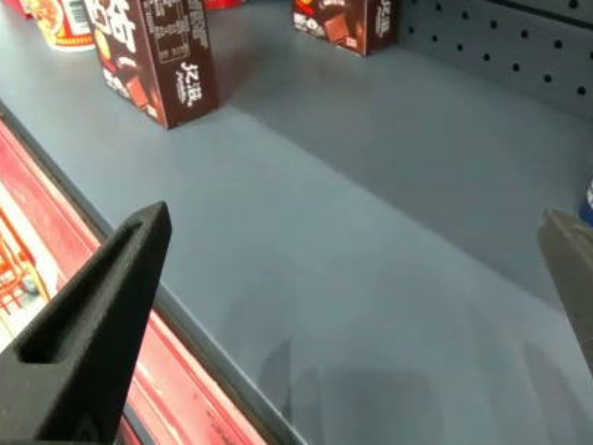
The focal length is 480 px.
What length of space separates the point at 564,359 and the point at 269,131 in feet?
0.679

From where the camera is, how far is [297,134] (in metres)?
0.301

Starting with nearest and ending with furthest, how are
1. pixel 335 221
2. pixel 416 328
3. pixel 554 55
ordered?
pixel 416 328 → pixel 335 221 → pixel 554 55

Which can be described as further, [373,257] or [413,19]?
[413,19]

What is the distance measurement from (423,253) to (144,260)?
14.8cm

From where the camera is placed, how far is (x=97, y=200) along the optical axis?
0.874ft

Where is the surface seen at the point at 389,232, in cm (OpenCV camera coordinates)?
(4.6, 0.5, 23.4)

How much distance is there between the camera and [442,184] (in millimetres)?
256

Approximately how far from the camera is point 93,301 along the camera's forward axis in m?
0.093

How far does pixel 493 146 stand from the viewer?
0.917ft

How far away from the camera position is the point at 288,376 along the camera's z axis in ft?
0.603

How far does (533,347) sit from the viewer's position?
185 millimetres

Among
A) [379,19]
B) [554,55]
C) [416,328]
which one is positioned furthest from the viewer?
[379,19]

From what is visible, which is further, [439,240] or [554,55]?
[554,55]

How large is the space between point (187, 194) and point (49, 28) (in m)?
0.273

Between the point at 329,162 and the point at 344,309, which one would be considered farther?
the point at 329,162

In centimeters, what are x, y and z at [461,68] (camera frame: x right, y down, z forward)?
(12.9, -12.1, 37.2)

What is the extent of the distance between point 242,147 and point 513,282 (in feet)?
0.562

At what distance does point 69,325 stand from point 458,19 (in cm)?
35.3

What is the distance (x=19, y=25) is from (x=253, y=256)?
0.417 metres

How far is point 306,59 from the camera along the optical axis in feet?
1.271

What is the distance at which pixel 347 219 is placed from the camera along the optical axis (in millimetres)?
242

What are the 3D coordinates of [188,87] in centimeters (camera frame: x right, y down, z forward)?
(-7.0, -8.8, 32.0)
